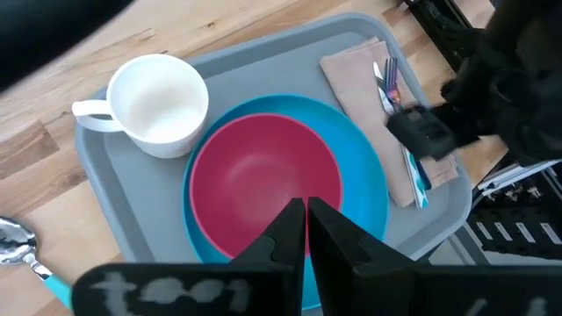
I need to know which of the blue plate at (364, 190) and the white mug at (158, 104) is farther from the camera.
It would be the blue plate.
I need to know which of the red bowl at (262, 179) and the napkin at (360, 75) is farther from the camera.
It would be the napkin.
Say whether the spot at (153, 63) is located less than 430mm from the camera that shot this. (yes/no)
yes
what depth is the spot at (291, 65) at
The spot at (291, 65) sits about 0.405m away.
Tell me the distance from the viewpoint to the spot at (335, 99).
Estimated at 0.412m.
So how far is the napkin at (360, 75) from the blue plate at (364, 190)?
0.175m
